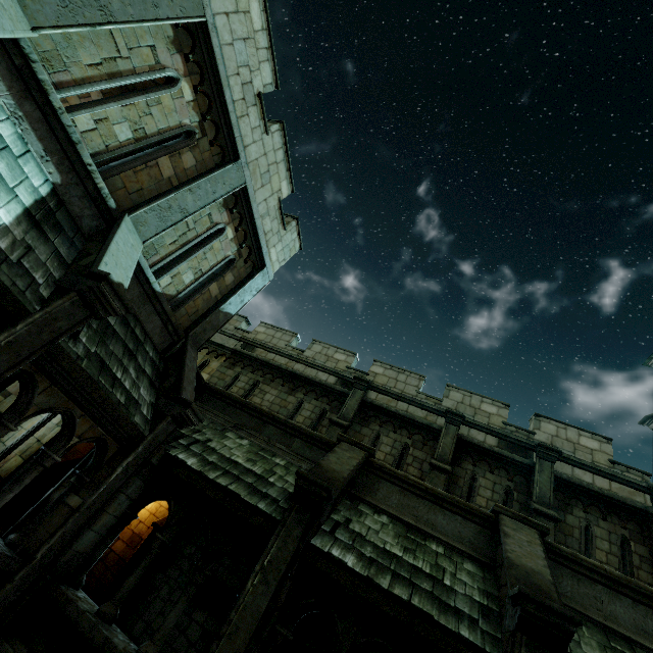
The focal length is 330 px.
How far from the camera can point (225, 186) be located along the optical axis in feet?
26.5

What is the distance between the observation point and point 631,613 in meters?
5.50

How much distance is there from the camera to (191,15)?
6.21 meters

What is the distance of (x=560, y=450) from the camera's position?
9.98 m

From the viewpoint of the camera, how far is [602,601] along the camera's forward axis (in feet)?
18.5

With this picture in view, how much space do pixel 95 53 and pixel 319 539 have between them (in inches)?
349

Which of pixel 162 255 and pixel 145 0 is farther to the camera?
pixel 162 255

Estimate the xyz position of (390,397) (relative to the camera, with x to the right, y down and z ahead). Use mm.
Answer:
(2415, 2686, 12367)

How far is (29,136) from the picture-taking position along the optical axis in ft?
15.8

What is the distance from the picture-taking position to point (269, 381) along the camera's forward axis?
13.7 metres

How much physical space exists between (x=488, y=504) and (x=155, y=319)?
1055cm

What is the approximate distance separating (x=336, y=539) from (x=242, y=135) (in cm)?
913

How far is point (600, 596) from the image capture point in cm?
569

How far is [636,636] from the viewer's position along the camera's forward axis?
526cm

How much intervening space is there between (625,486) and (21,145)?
15.7 metres

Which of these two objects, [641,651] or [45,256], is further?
[641,651]

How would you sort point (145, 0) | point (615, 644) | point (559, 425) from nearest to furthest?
point (615, 644) < point (145, 0) < point (559, 425)

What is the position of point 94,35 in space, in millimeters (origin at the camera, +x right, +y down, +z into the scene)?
(-3702, -4646, 5207)

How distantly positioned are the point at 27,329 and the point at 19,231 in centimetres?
129

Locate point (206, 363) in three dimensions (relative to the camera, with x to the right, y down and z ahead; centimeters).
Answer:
(-542, 168, 1477)

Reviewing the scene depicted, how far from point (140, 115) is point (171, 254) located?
8.81 feet

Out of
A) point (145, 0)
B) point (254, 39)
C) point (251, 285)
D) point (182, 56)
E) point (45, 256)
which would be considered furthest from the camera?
point (251, 285)
